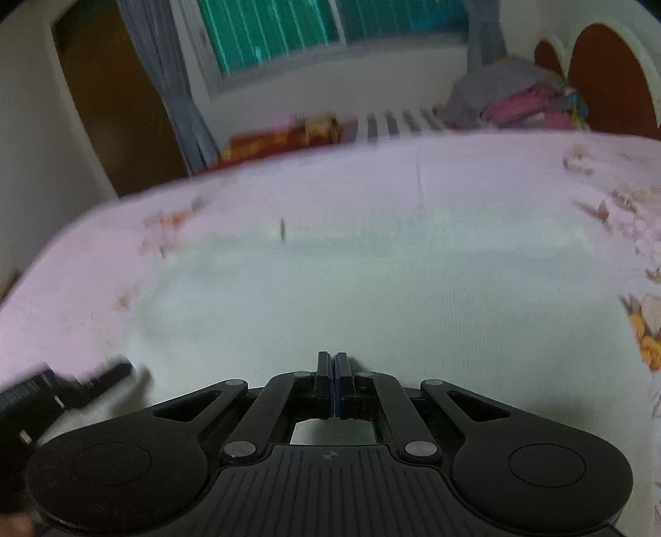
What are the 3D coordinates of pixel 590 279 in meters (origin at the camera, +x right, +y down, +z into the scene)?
(0.192, -0.006, 0.170)

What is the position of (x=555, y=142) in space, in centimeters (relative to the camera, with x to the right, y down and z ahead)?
(33.7, -21.8, 33.6)

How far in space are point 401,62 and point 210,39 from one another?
1194mm

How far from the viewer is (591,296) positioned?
16.0 cm

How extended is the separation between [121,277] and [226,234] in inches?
6.27

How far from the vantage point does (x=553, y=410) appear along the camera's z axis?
12.1 centimetres

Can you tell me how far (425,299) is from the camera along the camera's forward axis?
19.8cm

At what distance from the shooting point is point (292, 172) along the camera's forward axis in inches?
16.25

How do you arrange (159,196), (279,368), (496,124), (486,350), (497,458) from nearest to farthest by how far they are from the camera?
(497,458), (486,350), (279,368), (159,196), (496,124)

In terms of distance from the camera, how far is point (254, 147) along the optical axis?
48.35 inches

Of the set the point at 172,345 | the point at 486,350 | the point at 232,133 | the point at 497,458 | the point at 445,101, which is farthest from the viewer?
the point at 232,133

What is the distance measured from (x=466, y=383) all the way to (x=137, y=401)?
0.23 meters

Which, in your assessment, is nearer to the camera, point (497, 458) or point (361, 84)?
point (497, 458)

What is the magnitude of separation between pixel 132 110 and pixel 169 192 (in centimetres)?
187.6

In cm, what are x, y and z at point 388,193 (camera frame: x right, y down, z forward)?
(5.8, -9.8, 31.0)

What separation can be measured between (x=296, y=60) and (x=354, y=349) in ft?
6.13

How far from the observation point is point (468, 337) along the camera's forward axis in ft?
0.55

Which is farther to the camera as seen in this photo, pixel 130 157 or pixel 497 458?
pixel 130 157

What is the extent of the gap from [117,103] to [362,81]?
5.715ft

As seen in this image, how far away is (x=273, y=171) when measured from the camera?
43.3 cm

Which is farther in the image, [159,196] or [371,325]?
[159,196]

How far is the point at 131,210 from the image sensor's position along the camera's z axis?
51.1 centimetres

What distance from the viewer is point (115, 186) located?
1978 millimetres
